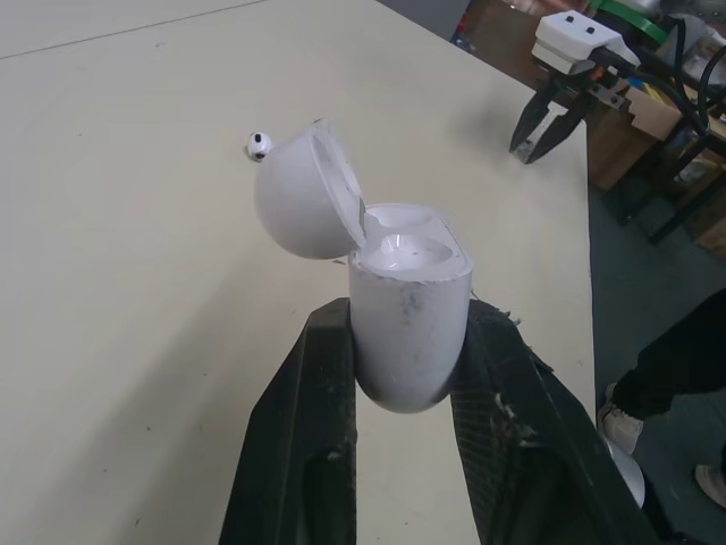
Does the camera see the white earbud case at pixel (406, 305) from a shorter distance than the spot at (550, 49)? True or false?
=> True.
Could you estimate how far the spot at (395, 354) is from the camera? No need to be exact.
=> Its depth is about 72 millimeters.
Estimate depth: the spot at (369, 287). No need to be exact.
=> 69 millimeters from the camera.
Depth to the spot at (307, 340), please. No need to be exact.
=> I'd estimate 74 millimeters.
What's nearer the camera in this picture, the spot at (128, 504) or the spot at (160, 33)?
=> Looks like the spot at (128, 504).
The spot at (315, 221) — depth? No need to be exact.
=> 71 millimeters or so.
